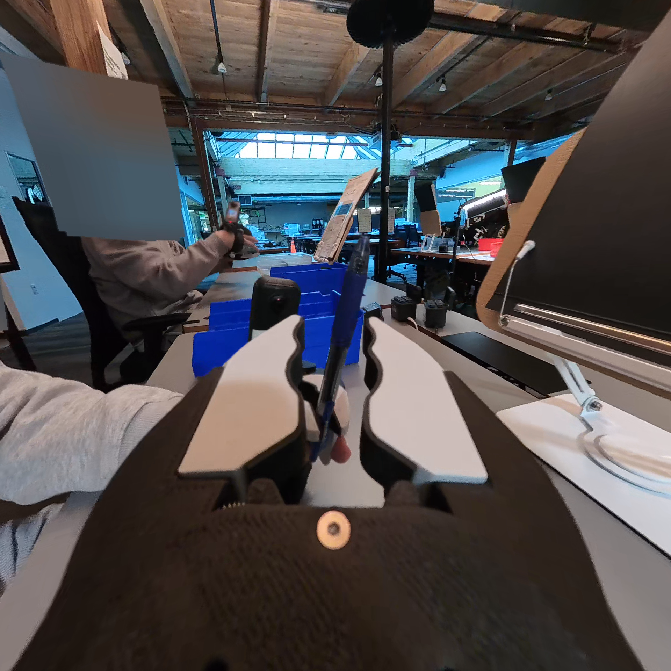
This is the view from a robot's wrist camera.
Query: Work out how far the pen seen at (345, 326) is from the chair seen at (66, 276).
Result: About 1.167 m apart.
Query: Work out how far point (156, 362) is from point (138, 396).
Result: About 0.857 m apart.
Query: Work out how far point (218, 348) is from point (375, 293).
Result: About 0.758 m apart.
